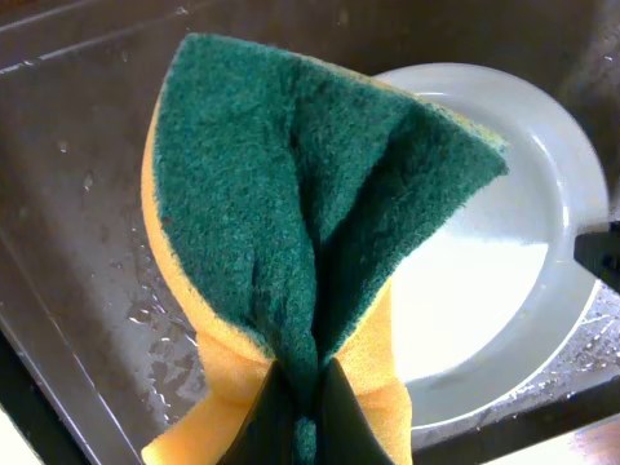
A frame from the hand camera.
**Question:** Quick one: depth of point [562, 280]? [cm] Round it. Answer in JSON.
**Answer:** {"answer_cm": 24}

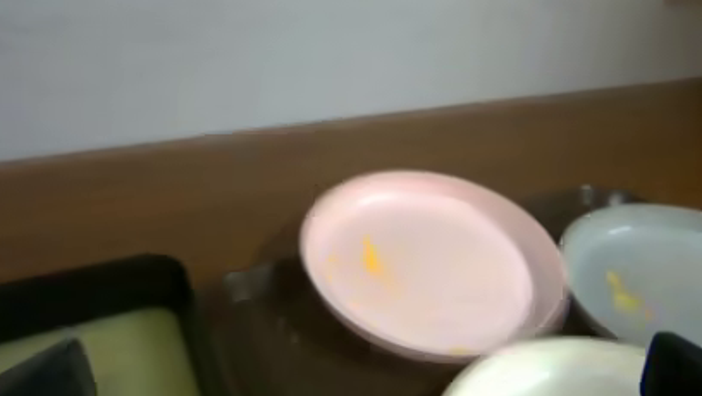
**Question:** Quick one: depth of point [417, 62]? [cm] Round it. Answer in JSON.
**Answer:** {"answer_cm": 70}

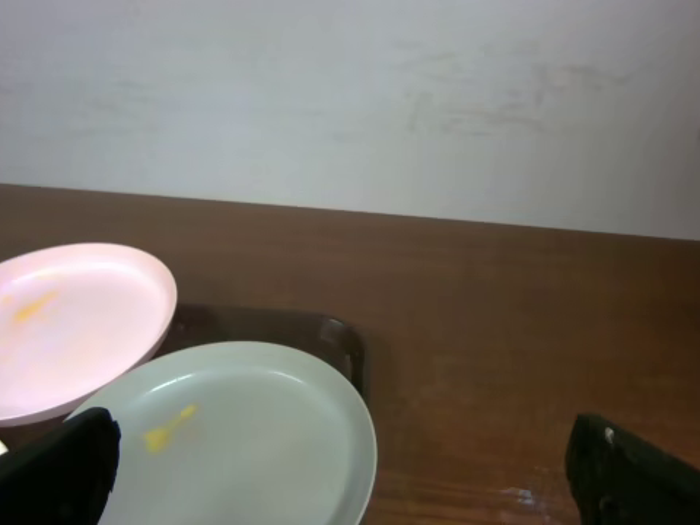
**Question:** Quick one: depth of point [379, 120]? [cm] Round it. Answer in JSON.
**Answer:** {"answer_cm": 58}

